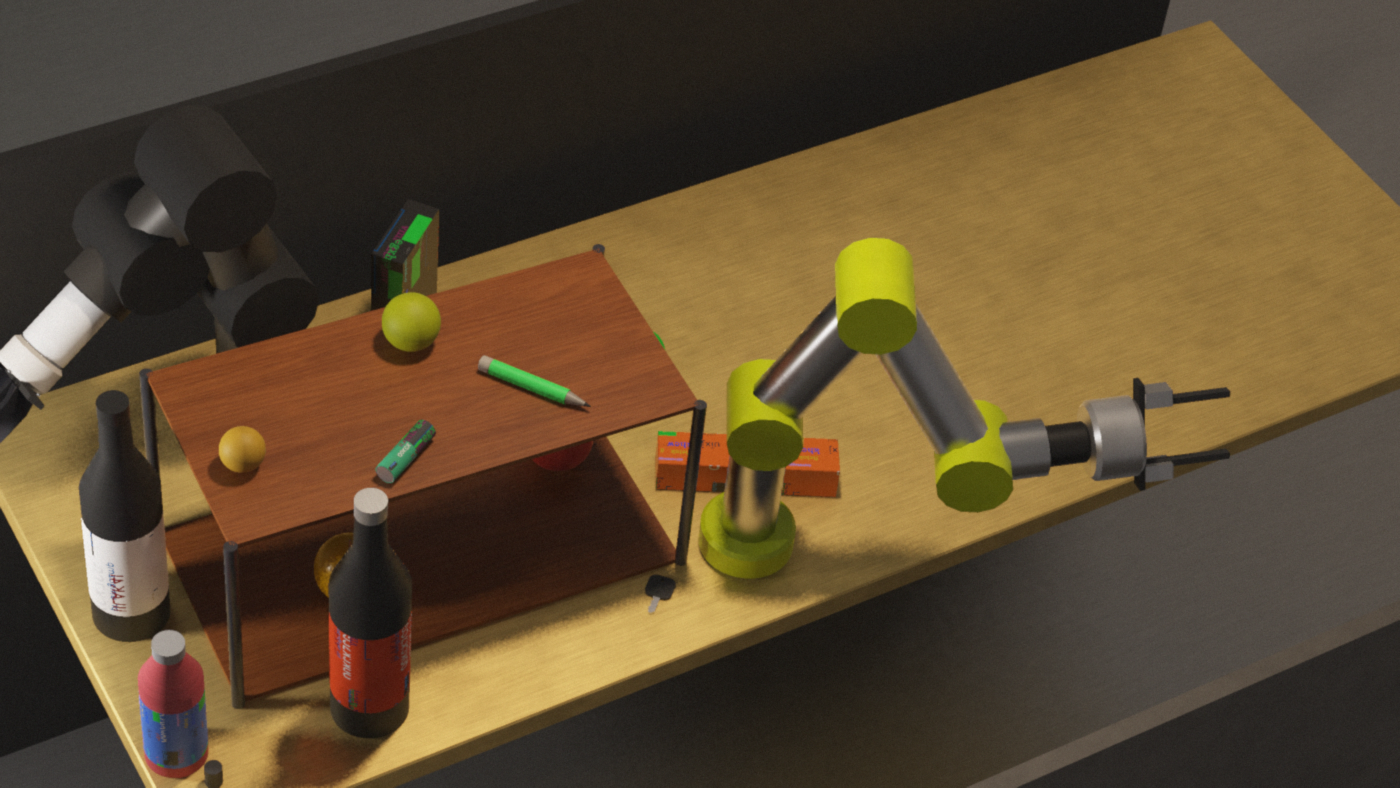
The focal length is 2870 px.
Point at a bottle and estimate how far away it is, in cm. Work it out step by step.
Location: (123, 530)
Edge pixels: (82, 519), (162, 512)
Apparent size = sqrt((162 - 82)^2 + (519 - 512)^2) = 80 px
True size: about 7.4 cm
Distance from the camera = focal length * true size / apparent size = 2870 * 7.4 / 80 = 265.5 cm
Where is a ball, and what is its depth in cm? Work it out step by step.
Location: (411, 322)
Edge pixels: (411, 292), (411, 351)
Apparent size = 351 - 292 = 59 px
True size: about 5.6 cm
Distance from the camera = focal length * true size / apparent size = 2870 * 5.6 / 59 = 272.4 cm
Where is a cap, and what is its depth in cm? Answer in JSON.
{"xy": [213, 774], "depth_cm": 266.9}
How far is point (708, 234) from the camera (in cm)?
326.4
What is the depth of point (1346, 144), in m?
4.564
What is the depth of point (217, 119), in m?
2.739
